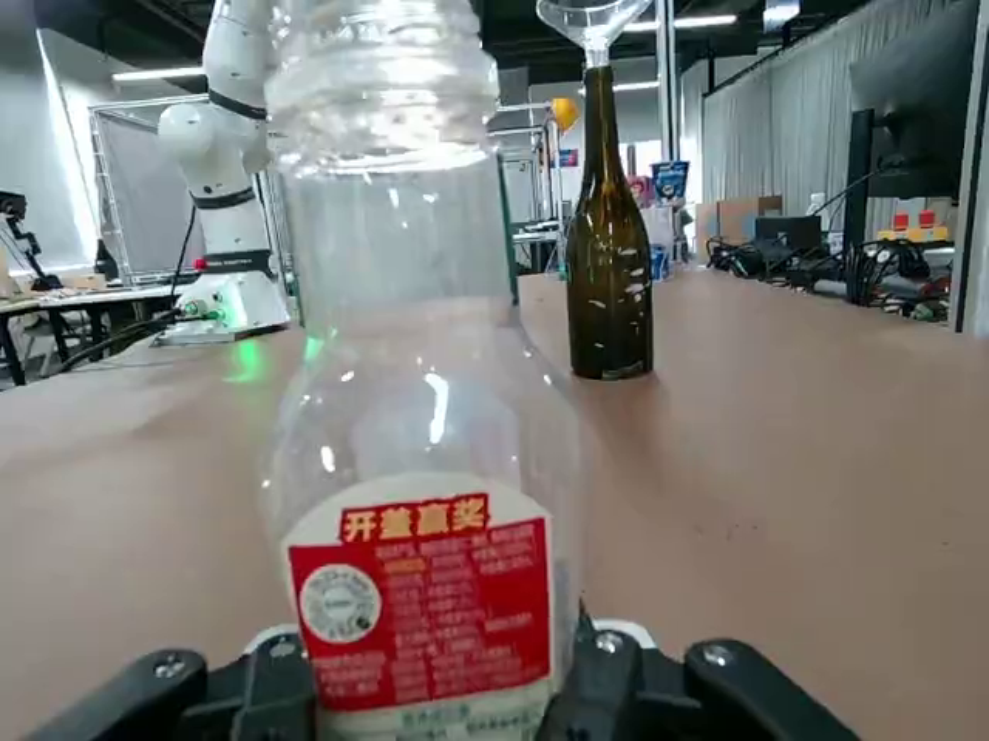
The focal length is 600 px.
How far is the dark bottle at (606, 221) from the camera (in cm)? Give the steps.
Real size ≈ 29.4 cm
Endpoints: (601, 67), (612, 378)
Size in pixels = √((612 − 601)² + (378 − 67)²) = 311 px
Depth = focal length × real size / size in pixels = 600 × 29.4 / 311 = 56.7 cm
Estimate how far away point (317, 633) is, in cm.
8.1
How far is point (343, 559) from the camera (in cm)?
8.1
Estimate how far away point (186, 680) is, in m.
0.092
